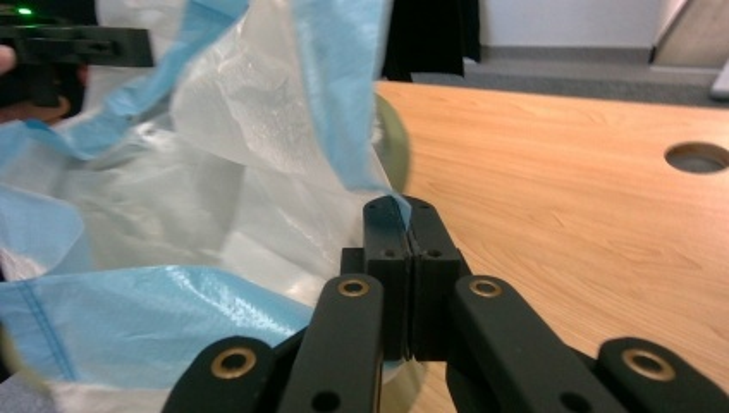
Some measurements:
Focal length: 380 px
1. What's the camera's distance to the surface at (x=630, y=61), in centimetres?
150.5 cm
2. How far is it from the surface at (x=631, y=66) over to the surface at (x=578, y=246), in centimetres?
159.8 cm
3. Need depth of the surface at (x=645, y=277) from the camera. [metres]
0.289 m
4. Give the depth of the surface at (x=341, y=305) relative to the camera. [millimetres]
66 mm
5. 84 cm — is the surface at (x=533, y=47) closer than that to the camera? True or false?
false
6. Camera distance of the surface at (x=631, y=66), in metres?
1.503 m
